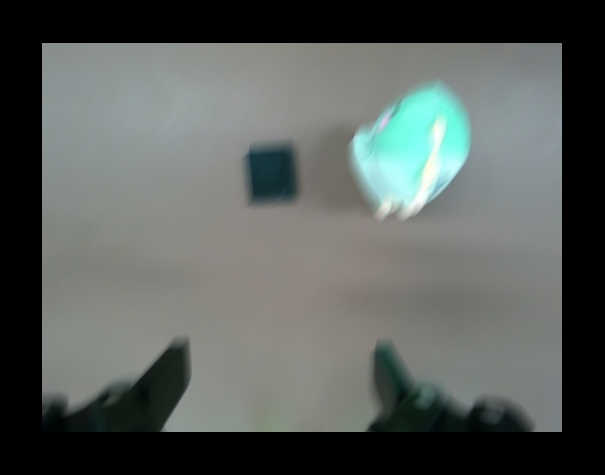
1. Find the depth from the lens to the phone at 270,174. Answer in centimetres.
The camera is 49.8 centimeters from the phone at 270,174.
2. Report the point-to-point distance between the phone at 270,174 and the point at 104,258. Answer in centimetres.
32.6 centimeters or so.
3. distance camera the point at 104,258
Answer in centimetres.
Approximately 54.2 centimeters.
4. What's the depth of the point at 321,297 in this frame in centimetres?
I'd estimate 54.9 centimeters.
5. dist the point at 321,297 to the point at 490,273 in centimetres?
Somewhere around 29.2 centimeters.
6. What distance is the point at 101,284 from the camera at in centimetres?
Approximately 55.3 centimeters.
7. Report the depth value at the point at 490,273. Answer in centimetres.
Somewhere near 53.1 centimeters.
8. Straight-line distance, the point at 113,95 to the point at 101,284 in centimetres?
~31.8 centimeters
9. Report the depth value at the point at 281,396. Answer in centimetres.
Its depth is about 59.4 centimeters.
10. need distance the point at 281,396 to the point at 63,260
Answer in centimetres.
Somewhere around 46.5 centimeters.
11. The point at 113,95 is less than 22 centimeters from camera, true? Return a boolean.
false
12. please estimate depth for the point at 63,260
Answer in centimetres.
54.5 centimeters, roughly.
